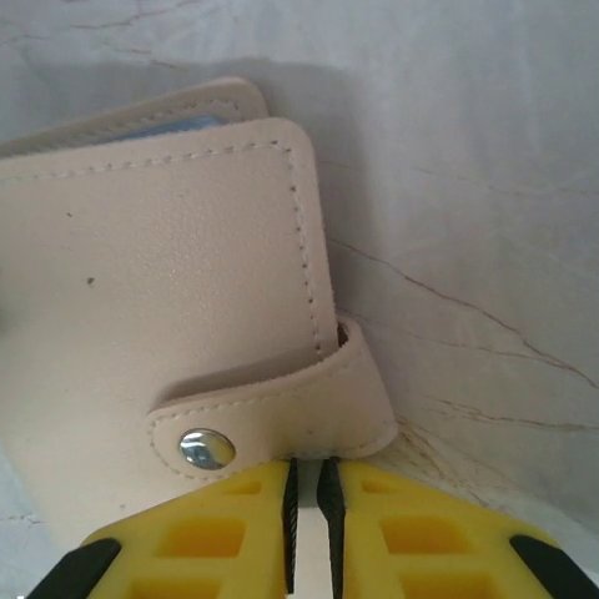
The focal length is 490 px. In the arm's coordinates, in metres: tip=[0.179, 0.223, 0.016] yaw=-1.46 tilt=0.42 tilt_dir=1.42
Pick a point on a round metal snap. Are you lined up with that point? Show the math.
Round metal snap: pixel (205, 448)
Going straight down, the gripper lands at: (311, 486)
Error right in the image ≈ -0.016 m
Error up in the image ≈ 0.011 m
Image right, in the arm's axes = (cos(yaw), sin(yaw)) = (cos(-1.46), sin(-1.46)) = (0.111, -0.994)
Image up, in the arm's axes = (-sin(yaw), cos(yaw)) = (0.994, 0.111)
Move = error right × image right + error up × image up = -0.016 × (0.111, -0.994) + 0.011 × (0.994, 0.111) = (0.009, 0.017) m
Target = tip + move = (0.179, 0.223) + (0.009, 0.017) = (0.188, 0.240) m
Length of the move = √(0.009² + 0.017²) = 0.019 m
Lined up (within 0.02 m)? 0.019 < 0.02, so yes
